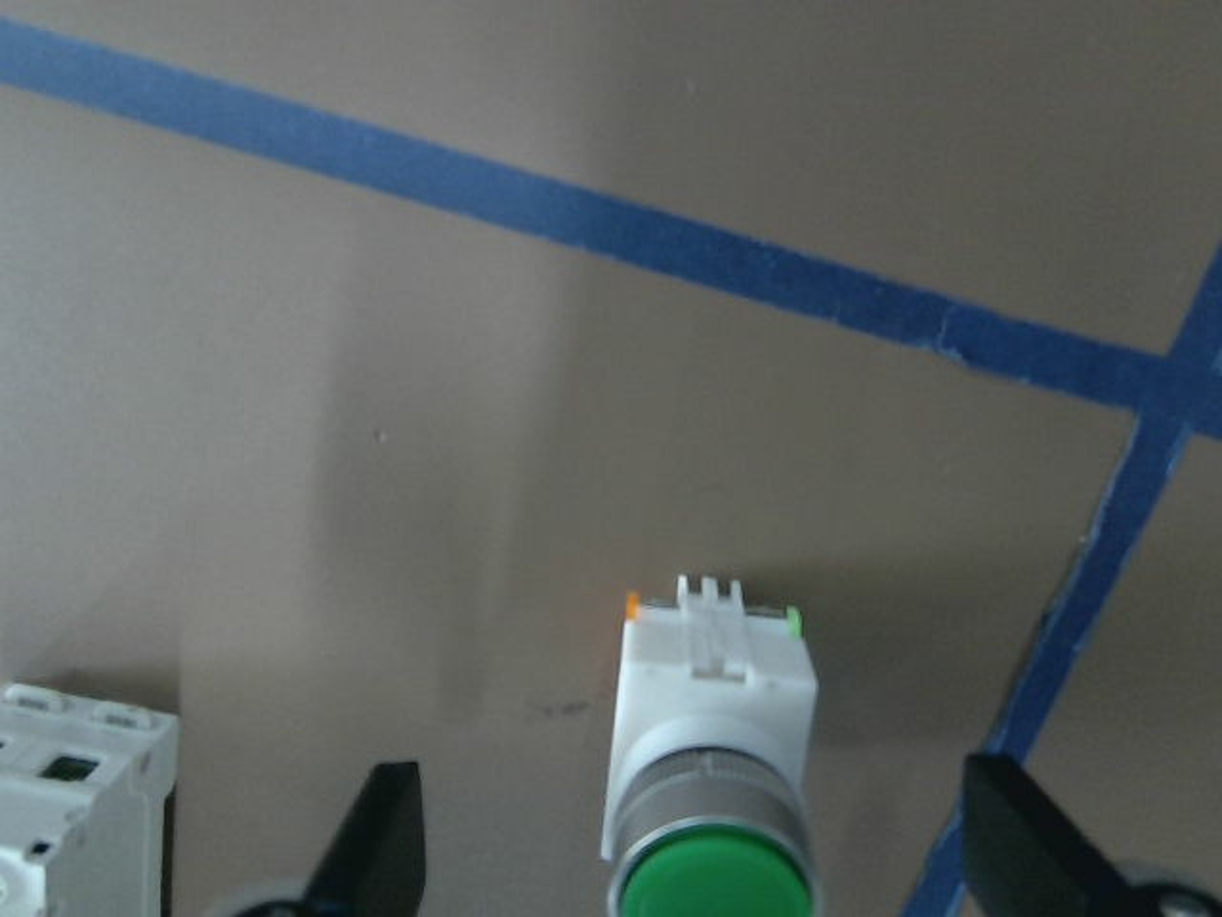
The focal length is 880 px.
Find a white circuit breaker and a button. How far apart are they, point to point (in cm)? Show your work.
White circuit breaker: pixel (77, 803), depth ≈ 14.8 cm
Button: pixel (711, 755), depth ≈ 12.2 cm
Gap in the image plane ≈ 10.6 cm
Depth gap = 14.8 − 12.2 = 2.6 cm
Straight-line distance = √(gap in the image plane² + depth gap²) = √(10.6² + 2.6²) = 10.9 cm
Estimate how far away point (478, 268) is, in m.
0.149
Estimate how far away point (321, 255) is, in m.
0.149
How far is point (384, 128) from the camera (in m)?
0.143
